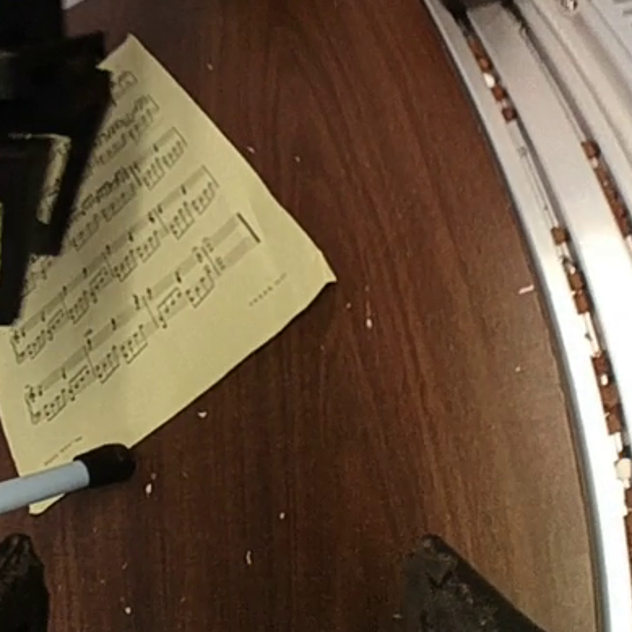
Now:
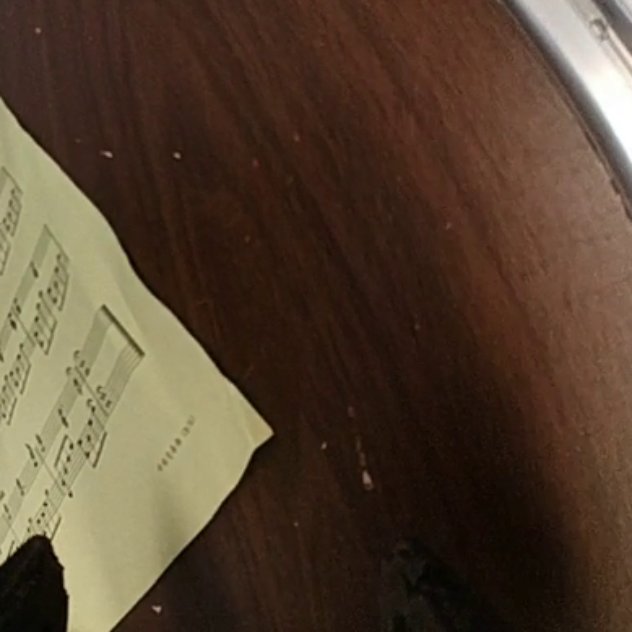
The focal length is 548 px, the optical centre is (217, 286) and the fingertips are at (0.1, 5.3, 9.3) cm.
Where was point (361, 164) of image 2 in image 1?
[396, 183]
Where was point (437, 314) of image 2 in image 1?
[419, 250]
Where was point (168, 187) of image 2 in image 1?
[287, 174]
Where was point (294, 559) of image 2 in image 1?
[316, 369]
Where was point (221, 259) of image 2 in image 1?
[312, 213]
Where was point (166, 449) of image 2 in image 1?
[259, 292]
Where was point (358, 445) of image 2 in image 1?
[367, 305]
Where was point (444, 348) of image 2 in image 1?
[419, 265]
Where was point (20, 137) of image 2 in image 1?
[193, 111]
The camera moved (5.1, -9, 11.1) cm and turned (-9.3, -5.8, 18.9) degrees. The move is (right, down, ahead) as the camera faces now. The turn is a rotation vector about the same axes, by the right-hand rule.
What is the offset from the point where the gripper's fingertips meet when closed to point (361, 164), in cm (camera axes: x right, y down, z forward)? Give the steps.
Same point in image 1: (396, 183)
Lens distortion: too large to triangulate
Estimated depth ≈ 11.7 cm
Right of the camera ≈ 3.2 cm
Down from the camera ≈ -2.7 cm
Offset = (right, down, depth) - fingertips = (3.2, -2.7, 11.7) - (0.1, 5.3, 9.3) = (3.1, -8.0, 2.4) cm
Would closing now pinch that exact spot? no
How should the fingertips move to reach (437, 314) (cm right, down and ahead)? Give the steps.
Same point in image 1: (419, 250)
Lens distortion: large, but it mostly cancels out here
Without the rotation = (419, 250) rotated by (9.3, 5.8, -18.9) degrees = (452, 78)
Parallax in y = 78 - 314 = -236 px
Pixels from centre = 78 - 286 = -208 px
Depth = (focal length · move down - pixels from centre · move ahead) / parallax = (548 · (-9) - (-208) · 11.1) / (-236) = (-4932 - (-2308.8)) / (-236) = -2623.2 / (-236) = 11.1 cm
Right of the camera ≈ 4.7 cm
Down from the camera ≈ 0.6 cm
Offset = (right, down, depth) - fingertips = (4.7, 0.6, 11.1) - (0.1, 5.3, 9.3) = (4.6, -4.7, 1.8) cm
Would closing now pinch that exact spot? no
